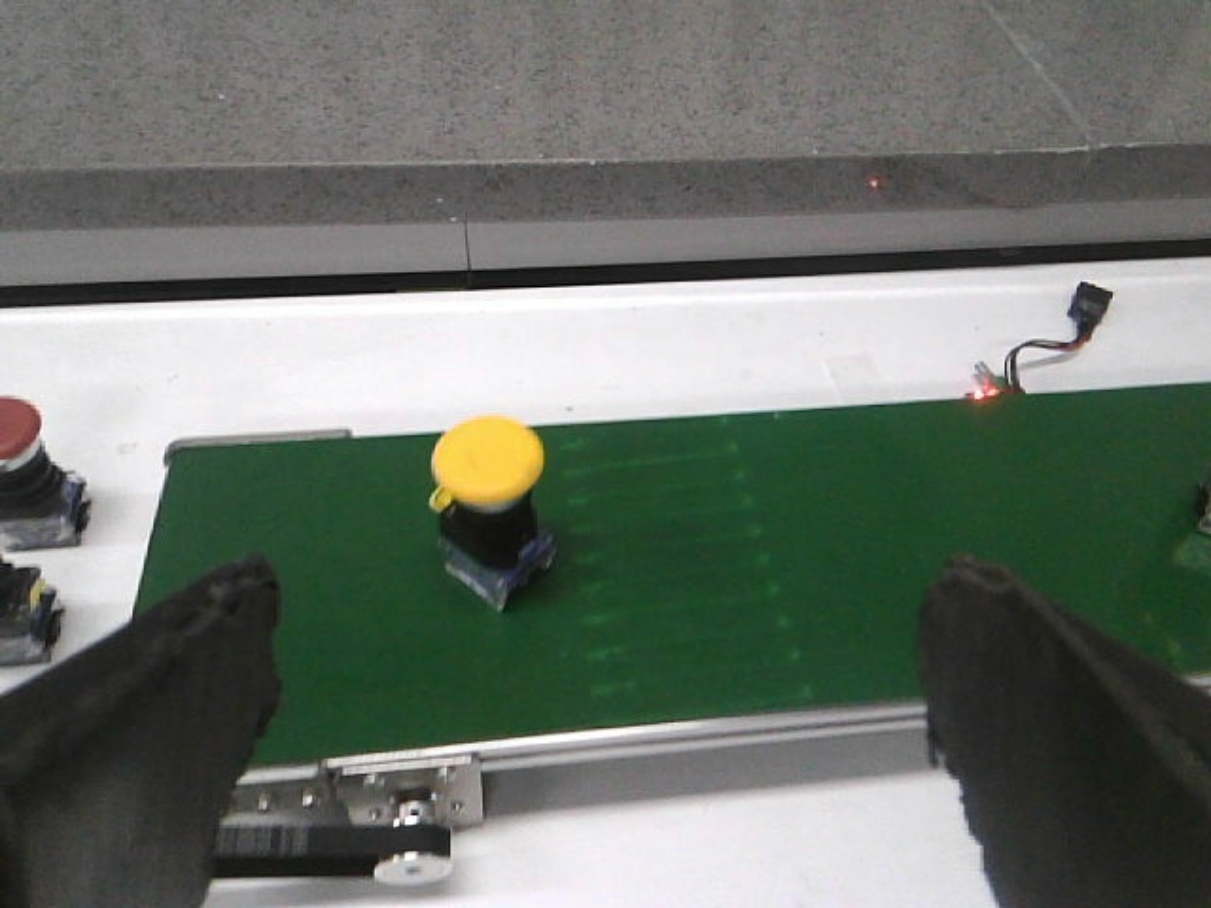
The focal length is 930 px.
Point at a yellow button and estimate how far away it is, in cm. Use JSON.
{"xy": [489, 458], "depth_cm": 31.9}
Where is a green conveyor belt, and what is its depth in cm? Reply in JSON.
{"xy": [746, 566], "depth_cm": 37.7}
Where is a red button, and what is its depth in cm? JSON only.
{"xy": [19, 417], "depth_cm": 40.4}
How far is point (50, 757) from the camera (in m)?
0.065
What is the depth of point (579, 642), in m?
0.351
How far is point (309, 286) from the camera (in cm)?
57.9
